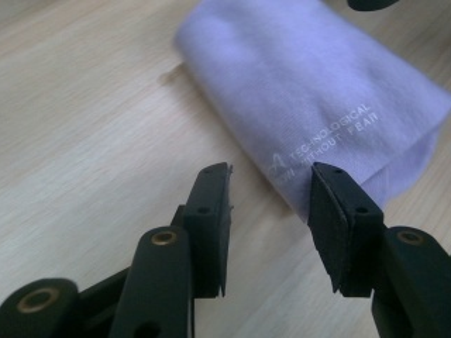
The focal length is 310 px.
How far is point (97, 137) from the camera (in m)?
0.113
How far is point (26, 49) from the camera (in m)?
0.111
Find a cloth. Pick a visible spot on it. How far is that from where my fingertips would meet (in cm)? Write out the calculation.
Where the fingertips would meet: pixel (267, 189), depth ≈ 11.4 cm
Cloth: pixel (319, 97), depth ≈ 11.3 cm
Forward = object depth - fingertip depth = 11.3 - 11.4 = -0.1 cm
Right of the fingertips ≈ 1.9 cm
Down from the fingertips ≈ -3.4 cm
Distance = √(forward² + right² + down²) = √((-0.1)² + 1.9² + (-3.4)²) = 3.9 cm
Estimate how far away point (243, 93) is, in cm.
11.4
